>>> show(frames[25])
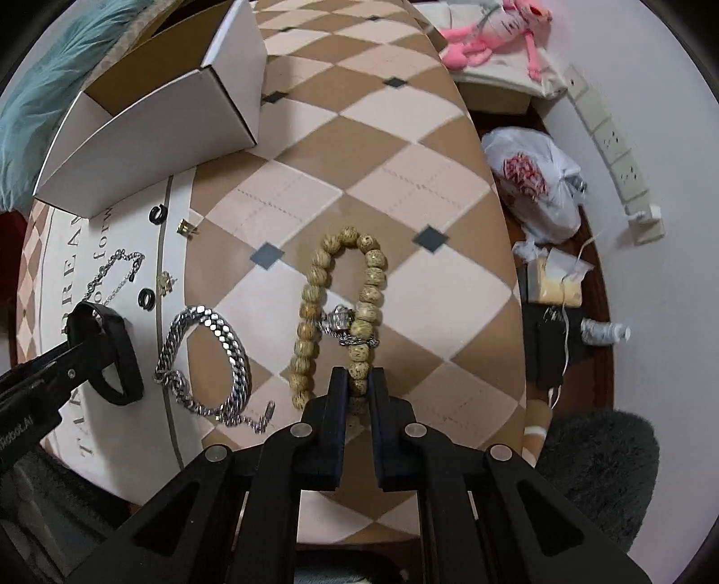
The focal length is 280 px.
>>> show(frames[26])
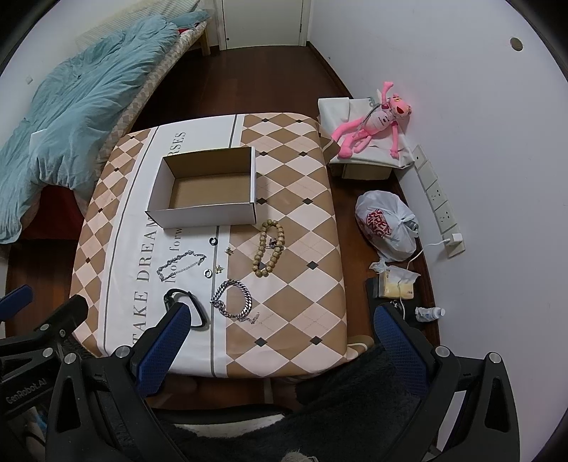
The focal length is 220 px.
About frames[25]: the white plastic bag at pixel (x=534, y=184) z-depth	406 mm.
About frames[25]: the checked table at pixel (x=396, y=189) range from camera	135 mm.
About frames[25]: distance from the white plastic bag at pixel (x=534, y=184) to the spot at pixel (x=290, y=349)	519 mm.
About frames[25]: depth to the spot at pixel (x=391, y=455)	67 mm.
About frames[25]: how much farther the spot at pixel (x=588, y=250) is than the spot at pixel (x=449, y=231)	368 mm.
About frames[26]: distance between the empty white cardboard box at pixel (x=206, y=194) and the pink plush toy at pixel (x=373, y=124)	754 mm.
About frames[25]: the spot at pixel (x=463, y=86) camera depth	448 mm.
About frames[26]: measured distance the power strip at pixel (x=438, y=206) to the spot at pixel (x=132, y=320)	922 mm.
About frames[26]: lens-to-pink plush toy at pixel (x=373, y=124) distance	763 mm.
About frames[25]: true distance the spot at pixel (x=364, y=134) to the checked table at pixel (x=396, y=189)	42 mm.
